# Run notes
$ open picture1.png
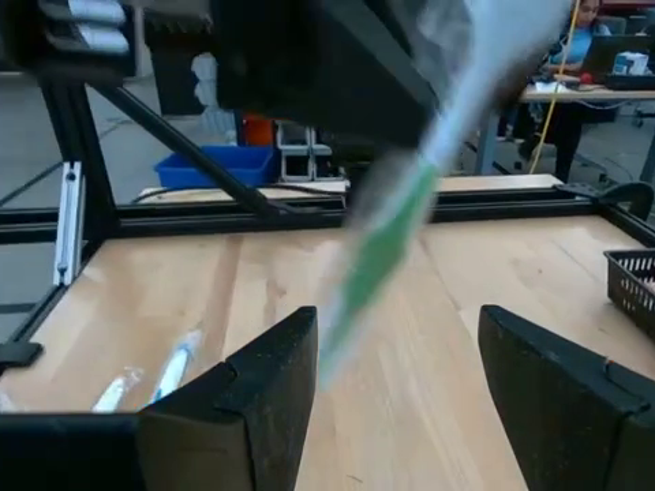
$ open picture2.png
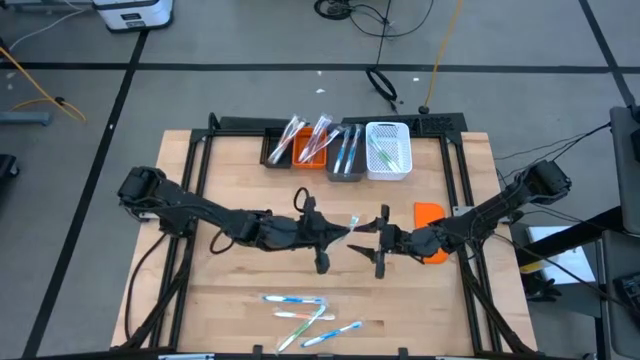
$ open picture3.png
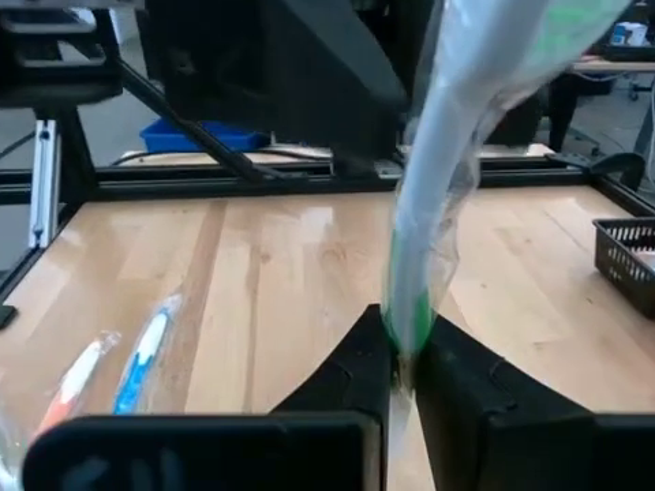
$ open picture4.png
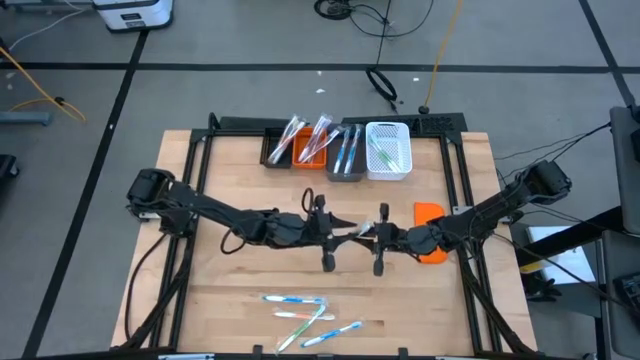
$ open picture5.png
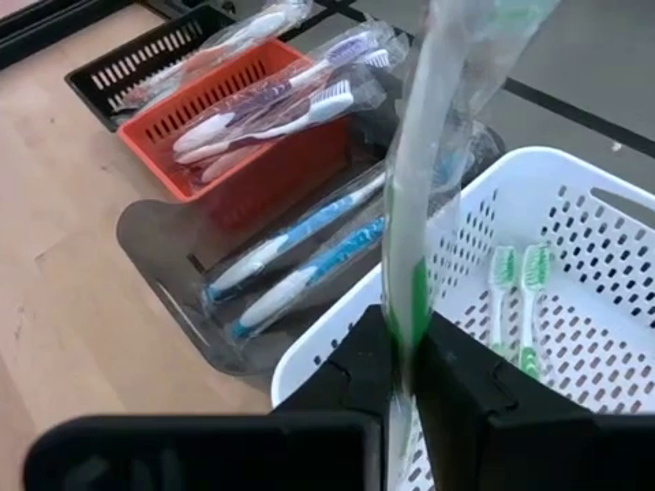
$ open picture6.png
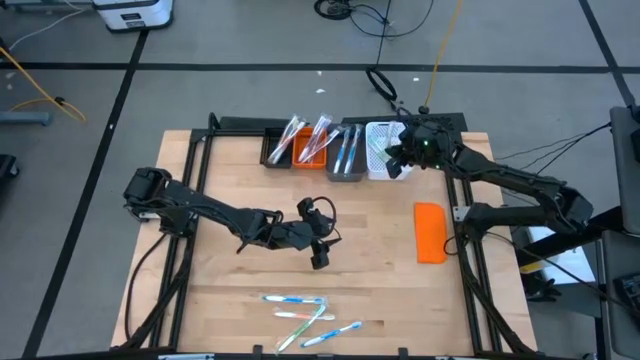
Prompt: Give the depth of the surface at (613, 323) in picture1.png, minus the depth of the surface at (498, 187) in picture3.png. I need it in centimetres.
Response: -21.0 centimetres

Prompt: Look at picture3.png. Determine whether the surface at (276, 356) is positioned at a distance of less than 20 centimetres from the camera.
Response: no

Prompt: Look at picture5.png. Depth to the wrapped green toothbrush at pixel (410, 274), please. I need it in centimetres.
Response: 8.4 centimetres

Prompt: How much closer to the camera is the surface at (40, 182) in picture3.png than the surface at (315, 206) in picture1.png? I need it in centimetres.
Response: 13.6 centimetres

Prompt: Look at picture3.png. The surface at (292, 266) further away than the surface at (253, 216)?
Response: no

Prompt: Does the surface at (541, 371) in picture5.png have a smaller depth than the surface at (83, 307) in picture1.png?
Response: yes

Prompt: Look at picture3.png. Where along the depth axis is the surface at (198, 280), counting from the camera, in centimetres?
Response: 45.0 centimetres

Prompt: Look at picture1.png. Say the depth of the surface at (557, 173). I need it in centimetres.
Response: 294.0 centimetres

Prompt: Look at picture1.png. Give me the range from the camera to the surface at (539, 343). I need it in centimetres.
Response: 7.9 centimetres

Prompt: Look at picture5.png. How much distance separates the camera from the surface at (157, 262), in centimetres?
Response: 26.7 centimetres

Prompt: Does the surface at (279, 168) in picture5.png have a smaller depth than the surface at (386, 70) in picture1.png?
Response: no

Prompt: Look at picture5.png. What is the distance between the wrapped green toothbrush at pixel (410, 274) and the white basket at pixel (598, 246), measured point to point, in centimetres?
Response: 19.6 centimetres

